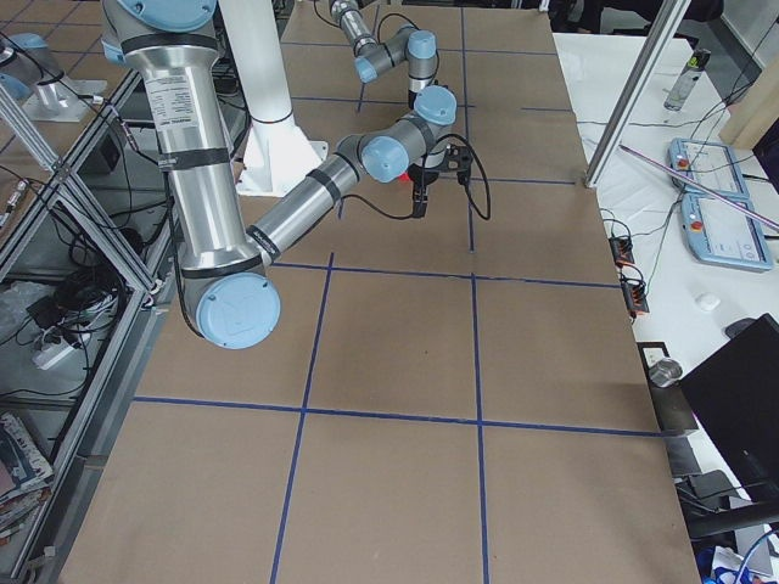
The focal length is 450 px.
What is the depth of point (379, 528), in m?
0.887
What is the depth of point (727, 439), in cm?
90.3
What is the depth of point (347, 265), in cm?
126.3
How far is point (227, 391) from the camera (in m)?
1.053
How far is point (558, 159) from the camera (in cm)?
151.9
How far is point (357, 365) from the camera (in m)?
1.086
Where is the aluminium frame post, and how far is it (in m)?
(671, 21), 1.016 m
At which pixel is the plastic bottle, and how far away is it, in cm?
(698, 62), 170.7 cm
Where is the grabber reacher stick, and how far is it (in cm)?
(771, 223), 141.7 cm
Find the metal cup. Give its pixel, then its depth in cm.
(665, 371), 109.3 cm
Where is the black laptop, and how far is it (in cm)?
(734, 392), 85.5 cm
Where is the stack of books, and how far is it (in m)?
(26, 477), 1.530 m
